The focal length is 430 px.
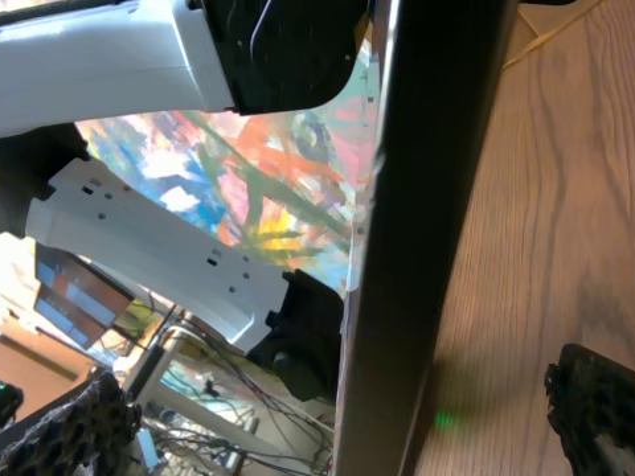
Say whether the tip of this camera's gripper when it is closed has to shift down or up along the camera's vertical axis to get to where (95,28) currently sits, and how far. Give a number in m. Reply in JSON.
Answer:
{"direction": "up", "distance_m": 0.133}

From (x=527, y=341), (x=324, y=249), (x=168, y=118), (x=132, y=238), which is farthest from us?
(x=324, y=249)

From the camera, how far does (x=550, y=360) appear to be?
323 mm

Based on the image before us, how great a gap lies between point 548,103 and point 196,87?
1.602 feet

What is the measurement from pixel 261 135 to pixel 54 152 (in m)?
0.728

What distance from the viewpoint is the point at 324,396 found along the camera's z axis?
1.175 ft

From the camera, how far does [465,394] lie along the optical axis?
1.218ft

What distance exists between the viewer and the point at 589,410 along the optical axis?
0.080 metres

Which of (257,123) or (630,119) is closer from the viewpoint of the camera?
(630,119)

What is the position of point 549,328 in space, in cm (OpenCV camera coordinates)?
(18.6, 7.3, 34.0)

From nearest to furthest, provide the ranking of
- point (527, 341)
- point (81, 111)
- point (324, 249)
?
point (81, 111) → point (527, 341) → point (324, 249)

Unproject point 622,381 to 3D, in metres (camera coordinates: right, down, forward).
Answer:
(0.053, 0.025, 0.073)

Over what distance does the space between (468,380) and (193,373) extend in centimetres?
251.8

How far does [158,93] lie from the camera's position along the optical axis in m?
0.215

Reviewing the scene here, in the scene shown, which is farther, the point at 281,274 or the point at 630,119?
the point at 630,119

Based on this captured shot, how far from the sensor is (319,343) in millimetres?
345

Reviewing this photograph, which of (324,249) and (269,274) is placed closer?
(269,274)

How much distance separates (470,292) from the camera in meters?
0.442

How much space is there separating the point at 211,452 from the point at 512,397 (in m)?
2.596

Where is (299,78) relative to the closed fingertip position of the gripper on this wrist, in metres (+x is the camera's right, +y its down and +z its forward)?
(-0.009, -0.108, 0.102)

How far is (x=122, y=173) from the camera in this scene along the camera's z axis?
1.306 m

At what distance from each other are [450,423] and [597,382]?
320 mm

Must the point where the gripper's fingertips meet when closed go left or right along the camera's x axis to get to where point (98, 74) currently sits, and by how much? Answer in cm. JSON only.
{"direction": "left", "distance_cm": 11.1}

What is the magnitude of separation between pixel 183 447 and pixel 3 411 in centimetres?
184.9

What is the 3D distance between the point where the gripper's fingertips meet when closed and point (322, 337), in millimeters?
258

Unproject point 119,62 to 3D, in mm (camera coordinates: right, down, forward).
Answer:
(-96, -85, 208)

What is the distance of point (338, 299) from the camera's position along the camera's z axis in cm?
37.7
